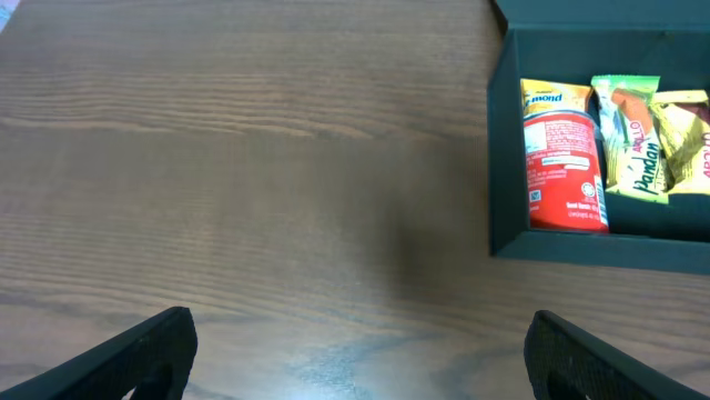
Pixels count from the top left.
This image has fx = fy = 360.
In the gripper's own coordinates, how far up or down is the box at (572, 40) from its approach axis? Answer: Up: 0.061m.
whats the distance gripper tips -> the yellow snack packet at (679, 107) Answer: 0.375m.
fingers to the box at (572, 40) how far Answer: 0.329m.
